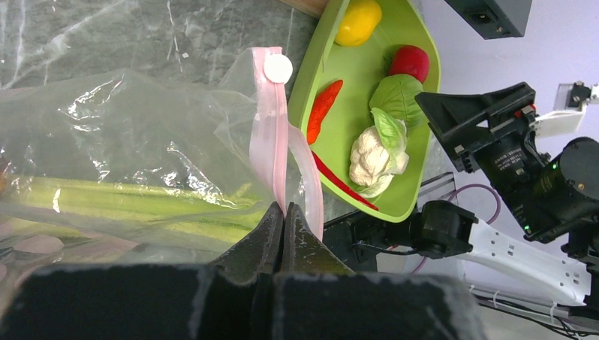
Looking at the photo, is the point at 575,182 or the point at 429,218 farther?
the point at 429,218

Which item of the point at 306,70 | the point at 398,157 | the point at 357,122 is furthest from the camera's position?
the point at 357,122

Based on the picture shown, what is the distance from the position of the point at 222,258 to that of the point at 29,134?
304 mm

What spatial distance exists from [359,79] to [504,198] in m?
0.304

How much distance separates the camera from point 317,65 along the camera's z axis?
1.301 feet

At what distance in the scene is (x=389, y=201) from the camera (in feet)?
1.760

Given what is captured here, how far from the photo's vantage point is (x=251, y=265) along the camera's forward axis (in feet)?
0.257

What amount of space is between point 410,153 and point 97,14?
48.8cm

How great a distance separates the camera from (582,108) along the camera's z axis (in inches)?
13.71

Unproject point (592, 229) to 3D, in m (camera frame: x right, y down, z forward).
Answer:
(0.288, 0.059, 0.313)

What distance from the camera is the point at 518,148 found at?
355mm

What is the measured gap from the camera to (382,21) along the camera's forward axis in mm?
574

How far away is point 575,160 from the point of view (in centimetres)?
27.6

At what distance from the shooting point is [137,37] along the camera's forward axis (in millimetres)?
349

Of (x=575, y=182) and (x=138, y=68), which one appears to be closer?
(x=575, y=182)

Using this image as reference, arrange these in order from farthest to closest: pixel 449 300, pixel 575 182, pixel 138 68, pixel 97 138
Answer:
pixel 138 68 → pixel 97 138 → pixel 575 182 → pixel 449 300

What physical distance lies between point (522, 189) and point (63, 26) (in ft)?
1.617

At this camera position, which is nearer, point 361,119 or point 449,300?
point 449,300

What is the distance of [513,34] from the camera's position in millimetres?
361

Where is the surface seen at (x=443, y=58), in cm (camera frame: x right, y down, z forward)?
(33.5, -25.9, 74.6)

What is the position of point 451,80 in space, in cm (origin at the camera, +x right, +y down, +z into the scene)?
(35.2, -20.8, 74.5)

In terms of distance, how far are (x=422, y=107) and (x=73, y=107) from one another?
15.11 inches

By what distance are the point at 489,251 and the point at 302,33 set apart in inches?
16.97
